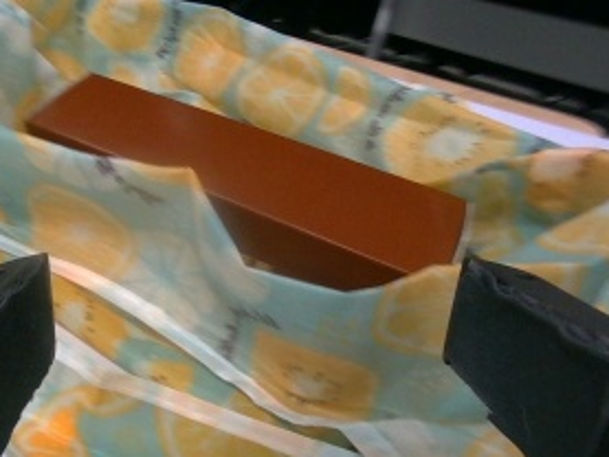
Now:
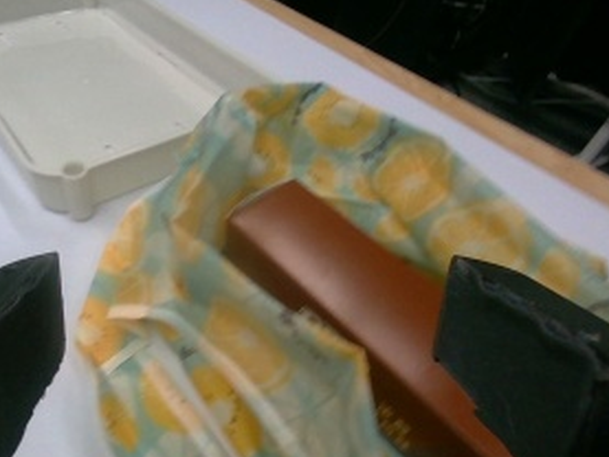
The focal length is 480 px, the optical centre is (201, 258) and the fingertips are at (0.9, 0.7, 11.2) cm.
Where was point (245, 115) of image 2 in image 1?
[14, 11]
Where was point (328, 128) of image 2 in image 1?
[116, 30]
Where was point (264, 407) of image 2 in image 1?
[119, 293]
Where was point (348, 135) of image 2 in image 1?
[138, 32]
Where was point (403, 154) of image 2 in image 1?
[195, 38]
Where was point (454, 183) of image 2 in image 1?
[245, 43]
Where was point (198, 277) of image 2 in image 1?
[3, 174]
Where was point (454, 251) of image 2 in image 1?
[263, 105]
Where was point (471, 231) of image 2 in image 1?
[272, 81]
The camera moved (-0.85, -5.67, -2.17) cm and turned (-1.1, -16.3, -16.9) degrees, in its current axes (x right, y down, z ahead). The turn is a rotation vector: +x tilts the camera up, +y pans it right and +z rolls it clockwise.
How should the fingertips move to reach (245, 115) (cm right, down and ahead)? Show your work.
In image 1: (14, 11)
Lens distortion: small
Without the rotation = (14, 11) rotated by (1.1, 16.3, 16.9) degrees = (233, -12)
Shift in y = -12 - 115 = -127 px
Pixels from centre = -12 - 258 = -270 px
Depth = (focal length × move down - pixels from centre × move ahead) / shift = (480 × (-5.67) - (-270) × (-2.17)) / (-127) = (-2721.6 - 585.9) / (-127) = -3307.5 / (-127) = 26.0 cm
Right of the camera = (x - centre x) × depth / focal length = (245 - 201) × 26.0 / 480 = 2.4 cm
Down from the camera = (y - centre y) × depth / focal length = (115 - 258) × 26.0 / 480 = -7.7 cm
Offset = (right, down, depth) - fingertips = (2.4, -7.7, 26.0) - (0.9, 0.7, 11.2) = (1.5, -8.4, 14.8) cm
Between the fingers? no
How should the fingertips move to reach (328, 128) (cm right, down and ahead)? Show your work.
In image 1: (116, 30)
Lens distortion: small
Without the rotation = (116, 30) rotated by (1.1, 16.3, 16.9) degrees = (324, 21)
Shift in y = 21 - 128 = -107 px
Pixels from centre = 21 - 258 = -237 px
Depth = (focal length × move down - pixels from centre × move ahead) / shift = (480 × (-5.67) - (-237) × (-2.17)) / (-107) = (-2721.6 - 514.29) / (-107) = -3235.89 / (-107) = 30.2 cm
Right of the camera = (x - centre x) × depth / focal length = (328 - 201) × 30.2 / 480 = 8.0 cm
Down from the camera = (y - centre y) × depth / focal length = (128 - 258) × 30.2 / 480 = -8.2 cm
Offset = (right, down, depth) - fingertips = (8.0, -8.2, 30.2) - (0.9, 0.7, 11.2) = (7.1, -8.9, 19.0) cm
Between the fingers? no
